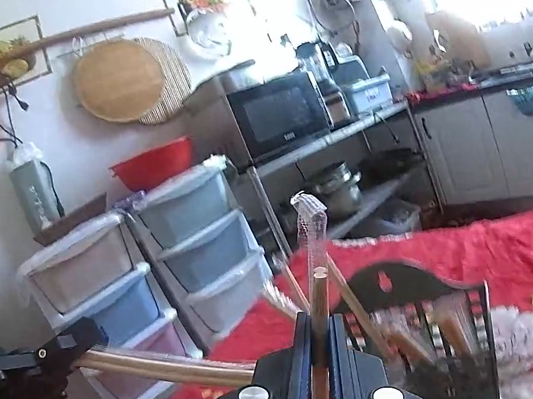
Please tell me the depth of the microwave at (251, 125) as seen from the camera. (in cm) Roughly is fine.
I'd estimate 120 centimeters.
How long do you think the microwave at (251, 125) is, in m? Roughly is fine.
Probably 0.55 meters.
